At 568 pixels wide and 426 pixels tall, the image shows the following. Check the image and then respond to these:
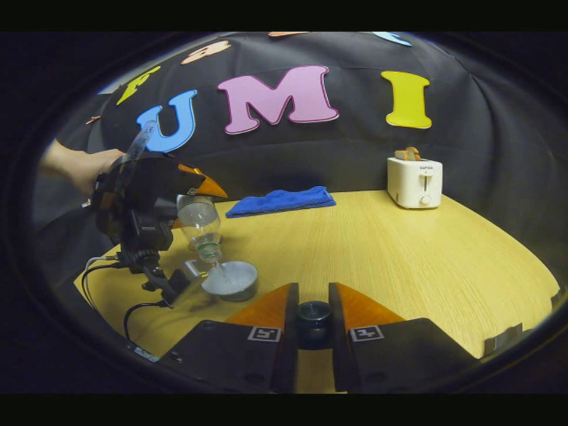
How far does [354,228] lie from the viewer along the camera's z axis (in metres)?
0.422

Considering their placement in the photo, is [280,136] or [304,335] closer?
[304,335]

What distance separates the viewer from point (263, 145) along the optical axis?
616mm

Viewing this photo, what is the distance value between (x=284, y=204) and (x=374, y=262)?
37.4 centimetres

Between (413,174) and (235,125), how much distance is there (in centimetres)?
58.8

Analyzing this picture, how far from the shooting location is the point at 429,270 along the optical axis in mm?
226

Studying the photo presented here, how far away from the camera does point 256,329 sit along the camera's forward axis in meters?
0.069

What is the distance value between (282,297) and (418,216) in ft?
1.514

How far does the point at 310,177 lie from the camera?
0.664 m

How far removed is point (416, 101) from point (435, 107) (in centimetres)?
8.7

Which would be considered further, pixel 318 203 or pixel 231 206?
pixel 231 206

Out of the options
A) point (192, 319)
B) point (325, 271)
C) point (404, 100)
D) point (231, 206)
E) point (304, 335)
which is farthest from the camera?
point (231, 206)

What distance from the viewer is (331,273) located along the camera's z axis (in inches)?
11.28

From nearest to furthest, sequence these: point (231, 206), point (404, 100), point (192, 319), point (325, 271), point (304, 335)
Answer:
point (304, 335) → point (192, 319) → point (325, 271) → point (404, 100) → point (231, 206)

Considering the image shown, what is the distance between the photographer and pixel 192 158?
0.657 meters

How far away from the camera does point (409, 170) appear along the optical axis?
41.1 cm

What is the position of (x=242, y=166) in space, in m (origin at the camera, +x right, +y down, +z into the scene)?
(-0.154, -0.192, 0.666)

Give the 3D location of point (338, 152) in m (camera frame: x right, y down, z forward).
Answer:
(0.180, -0.239, 0.599)

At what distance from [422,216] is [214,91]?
820 millimetres

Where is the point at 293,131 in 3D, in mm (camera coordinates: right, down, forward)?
(22, -308, 579)

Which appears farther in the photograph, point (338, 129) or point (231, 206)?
point (231, 206)

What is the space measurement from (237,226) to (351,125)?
51.8 centimetres

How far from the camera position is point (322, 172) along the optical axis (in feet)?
2.126
